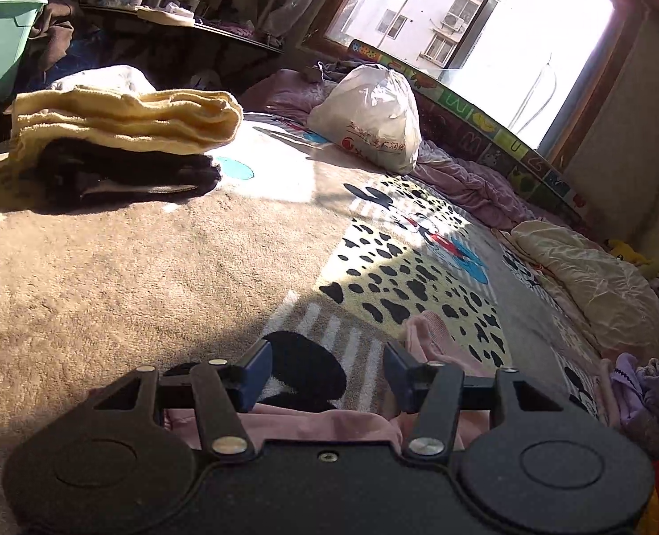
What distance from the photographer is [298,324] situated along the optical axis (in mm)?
299

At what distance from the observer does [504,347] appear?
46.0 cm

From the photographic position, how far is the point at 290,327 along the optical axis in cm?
29.0

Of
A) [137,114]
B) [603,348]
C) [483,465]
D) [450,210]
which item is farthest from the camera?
[450,210]

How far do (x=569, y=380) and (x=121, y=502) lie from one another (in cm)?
69.8

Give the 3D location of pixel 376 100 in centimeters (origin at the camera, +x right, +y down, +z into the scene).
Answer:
(16.1, -56.8, 102.2)

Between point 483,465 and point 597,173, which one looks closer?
point 483,465

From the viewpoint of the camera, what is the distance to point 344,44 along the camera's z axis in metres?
1.455

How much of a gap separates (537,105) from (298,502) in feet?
6.550

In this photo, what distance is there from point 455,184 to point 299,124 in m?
0.629

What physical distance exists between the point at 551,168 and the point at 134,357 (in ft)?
6.120

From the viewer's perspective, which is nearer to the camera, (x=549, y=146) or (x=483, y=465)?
(x=483, y=465)

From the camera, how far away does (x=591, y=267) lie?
0.864 metres

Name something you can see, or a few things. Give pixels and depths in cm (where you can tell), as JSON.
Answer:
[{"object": "cream quilt", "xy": [594, 287], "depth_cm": 80.6}, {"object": "blanket", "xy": [148, 274], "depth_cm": 25.5}, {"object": "white plastic bag", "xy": [371, 118], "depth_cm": 99.9}, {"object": "green basin", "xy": [1, 42]}]

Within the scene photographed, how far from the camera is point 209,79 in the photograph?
4.758 feet

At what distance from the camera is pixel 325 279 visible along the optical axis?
0.379 m

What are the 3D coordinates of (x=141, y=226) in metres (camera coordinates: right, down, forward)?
(-0.190, -0.043, 0.297)

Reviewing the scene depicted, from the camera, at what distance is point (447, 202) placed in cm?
111.5
